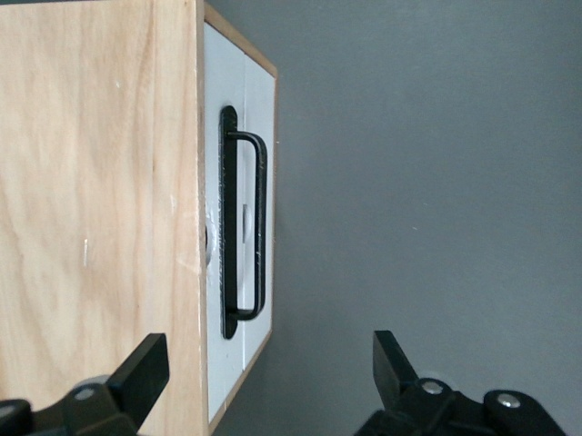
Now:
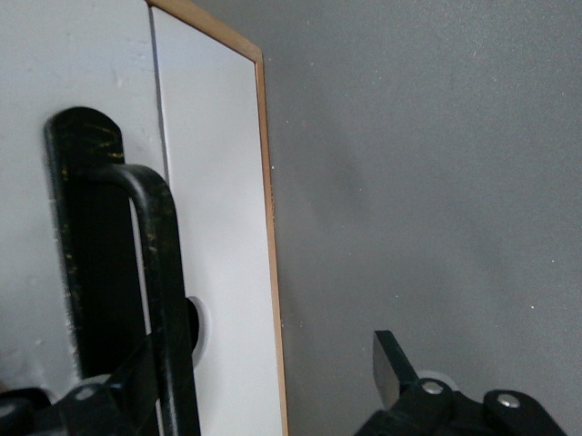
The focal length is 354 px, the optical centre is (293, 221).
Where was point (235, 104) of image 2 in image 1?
[265, 103]
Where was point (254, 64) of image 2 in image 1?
[274, 78]
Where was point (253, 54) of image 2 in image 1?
[274, 72]
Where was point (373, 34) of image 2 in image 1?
[344, 72]
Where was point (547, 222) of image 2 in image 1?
[424, 183]
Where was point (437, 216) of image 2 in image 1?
[371, 178]
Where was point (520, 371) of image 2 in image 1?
[407, 263]
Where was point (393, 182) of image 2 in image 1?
[349, 157]
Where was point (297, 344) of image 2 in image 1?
[284, 254]
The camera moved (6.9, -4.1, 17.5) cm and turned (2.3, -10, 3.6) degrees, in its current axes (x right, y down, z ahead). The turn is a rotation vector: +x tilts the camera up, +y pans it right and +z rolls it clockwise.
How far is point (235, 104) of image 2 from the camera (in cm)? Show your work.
In image 1: (265, 103)
Lens distortion: small
Without the rotation = (265, 103) rotated by (-2.3, 10, -3.6) degrees = (320, 119)
Parallax in x = 320 - 235 = 85 px
Pixels from centre = 320 - 293 = 27 px
Depth = (focal length · move right - pixels from centre · move ahead) / parallax = (354 · 6.9 - 27 · 17.5) / 85 = (2442.6 - 472.5) / 85 = 1970.1 / 85 = 23.2 cm
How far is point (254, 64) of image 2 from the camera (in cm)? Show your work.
In image 1: (274, 78)
Lens distortion: small
Without the rotation = (274, 78) rotated by (-2.3, 10, -3.6) degrees = (327, 93)
Parallax in x = 327 - 254 = 73 px
Pixels from centre = 327 - 293 = 34 px
Depth = (focal length · move right - pixels from centre · move ahead) / parallax = (354 · 6.9 - 34 · 17.5) / 73 = (2442.6 - 595) / 73 = 1847.6 / 73 = 25.3 cm
